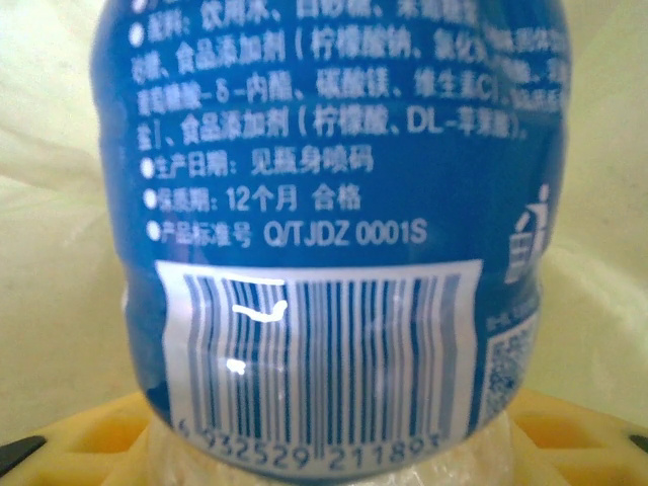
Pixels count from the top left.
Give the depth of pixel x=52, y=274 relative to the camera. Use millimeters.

157

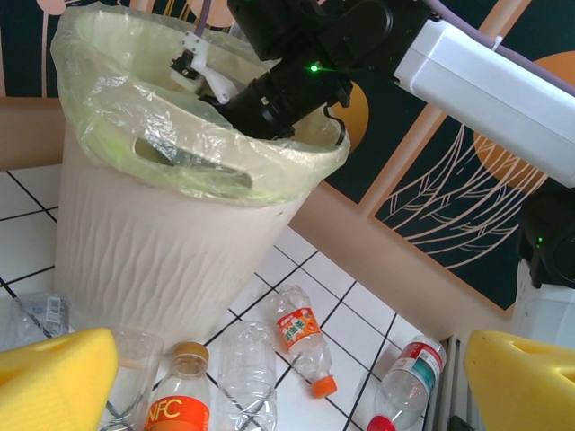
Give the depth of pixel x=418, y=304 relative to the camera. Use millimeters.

756

